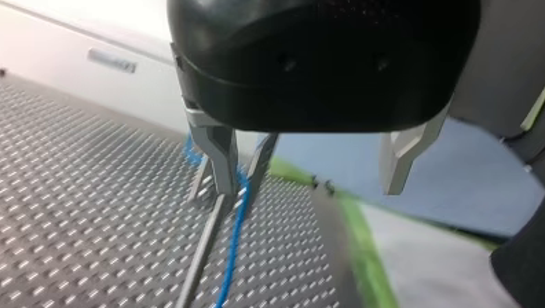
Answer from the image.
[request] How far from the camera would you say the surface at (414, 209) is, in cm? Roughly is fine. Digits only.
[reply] 75
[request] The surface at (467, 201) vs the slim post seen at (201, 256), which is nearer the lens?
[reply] slim post seen at (201, 256)
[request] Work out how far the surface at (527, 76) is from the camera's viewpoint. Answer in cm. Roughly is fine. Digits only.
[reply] 106
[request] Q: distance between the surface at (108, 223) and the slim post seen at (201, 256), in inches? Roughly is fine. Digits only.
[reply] 7
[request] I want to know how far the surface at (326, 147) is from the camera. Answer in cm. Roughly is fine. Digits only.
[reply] 86
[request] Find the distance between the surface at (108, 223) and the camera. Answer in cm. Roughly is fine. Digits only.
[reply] 36
